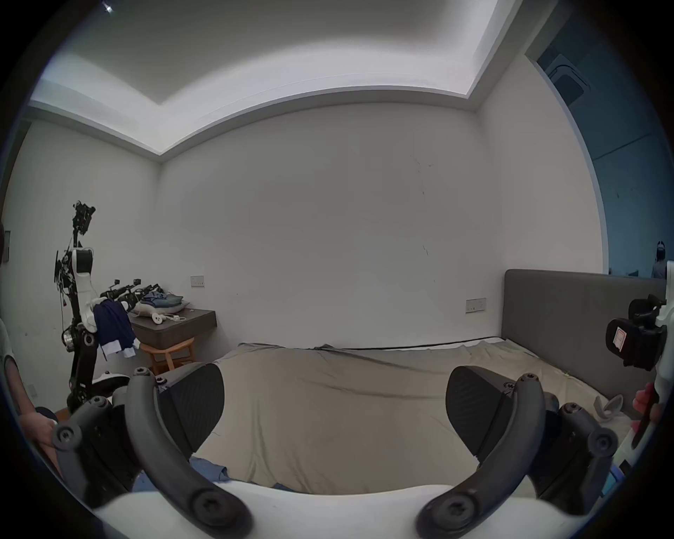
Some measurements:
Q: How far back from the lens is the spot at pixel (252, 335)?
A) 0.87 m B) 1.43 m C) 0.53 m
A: B
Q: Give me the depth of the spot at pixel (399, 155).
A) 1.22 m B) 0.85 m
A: A
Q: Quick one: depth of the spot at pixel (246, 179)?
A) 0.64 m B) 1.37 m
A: B
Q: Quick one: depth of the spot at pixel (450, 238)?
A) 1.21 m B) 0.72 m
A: A
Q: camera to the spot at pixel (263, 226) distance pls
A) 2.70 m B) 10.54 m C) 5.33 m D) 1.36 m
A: D
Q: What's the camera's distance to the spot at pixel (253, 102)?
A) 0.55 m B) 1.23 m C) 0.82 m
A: B
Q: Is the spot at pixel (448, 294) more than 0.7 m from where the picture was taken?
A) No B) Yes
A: B
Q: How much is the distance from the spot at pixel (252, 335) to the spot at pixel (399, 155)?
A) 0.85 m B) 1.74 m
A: B
